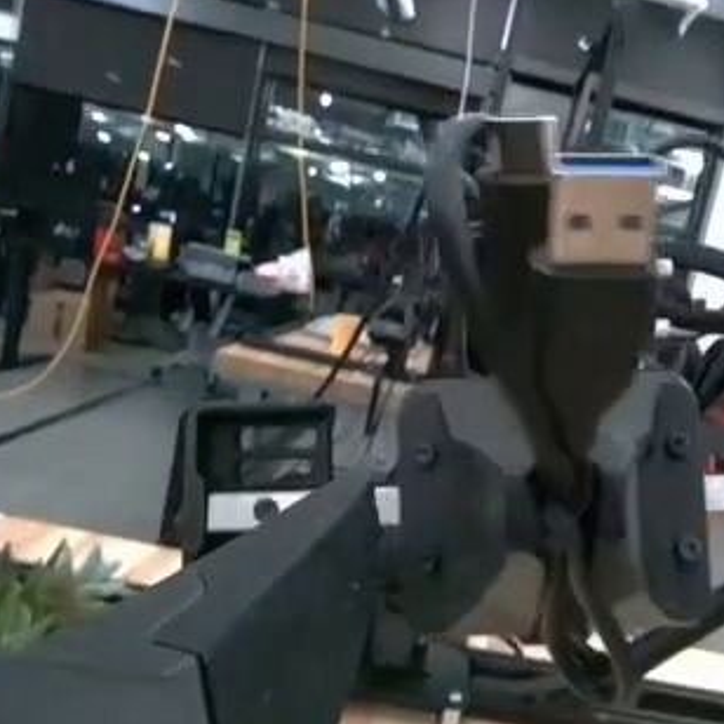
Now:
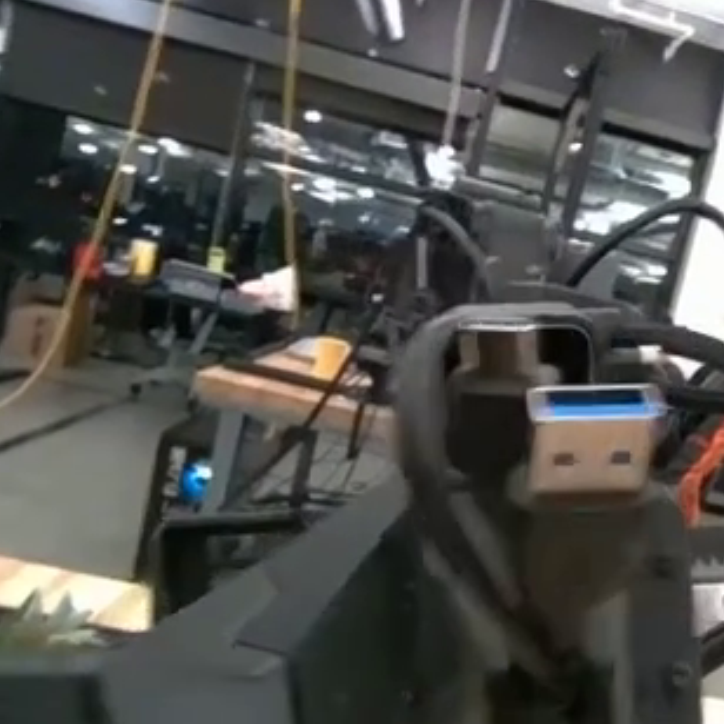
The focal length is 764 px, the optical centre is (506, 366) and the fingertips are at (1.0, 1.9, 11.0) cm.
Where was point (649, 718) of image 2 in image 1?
[658, 584]
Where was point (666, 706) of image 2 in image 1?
[674, 572]
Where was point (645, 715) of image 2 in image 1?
[654, 581]
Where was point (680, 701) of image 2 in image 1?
[688, 570]
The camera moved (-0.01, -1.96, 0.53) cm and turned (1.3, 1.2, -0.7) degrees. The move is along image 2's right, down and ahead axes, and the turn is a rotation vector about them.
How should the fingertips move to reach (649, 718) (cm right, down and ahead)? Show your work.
Same point in image 1: (658, 584)
Lens distortion: small
Corrected for the turn = (658, 584) rotated by (-1.3, -1.2, 0.7) degrees = (640, 604)
Parallax in y = 604 − 718 = -114 px
Pixels from centre = 604 − 366 = 238 px
Depth = (focal length × move down − pixels from centre × move ahead) ÷ parallax = (764 × (-1.96) − 238 × 0.53) ÷ (-114) = (-1497.44 − 126.14) ÷ (-114) = -1623.58 ÷ (-114) = 14.2 cm
Right of the camera = (x − centre x) × depth ÷ focal length = (649 − 506) × 14.2 ÷ 764 = 2.7 cm
Down from the camera = (y − centre y) × depth ÷ focal length = (718 − 366) × 14.2 ÷ 764 = 6.5 cm
From the fingertips = (right, down, depth) − fingertips = (2.7, 6.5, 14.2) − (1.0, 1.9, 11.0) = (1.7, 4.6, 3.2) cm
If I closed now, would that point be between the fingertips? no
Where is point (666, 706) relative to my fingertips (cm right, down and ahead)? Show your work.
Same point in image 1: (674, 572)
Lens distortion: small
Corrected for the turn = (674, 572) rotated by (-1.3, -1.2, 0.7) degrees = (656, 592)
Parallax in y = 592 − 706 = -114 px
Pixels from centre = 592 − 366 = 226 px
Depth = (focal length × move down − pixels from centre × move ahead) ÷ parallax = (764 × (-1.96) − 226 × 0.53) ÷ (-114) = (-1497.44 − 119.78) ÷ (-114) = -1617.22 ÷ (-114) = 14.2 cm
Right of the camera = (x − centre x) × depth ÷ focal length = (666 − 506) × 14.2 ÷ 764 = 3.0 cm
Down from the camera = (y − centre y) × depth ÷ focal length = (706 − 366) × 14.2 ÷ 764 = 6.3 cm
From the fingertips = (right, down, depth) − fingertips = (3.0, 6.3, 14.2) − (1.0, 1.9, 11.0) = (2.0, 4.4, 3.2) cm
If I closed now, would that point be between the fingertips? no
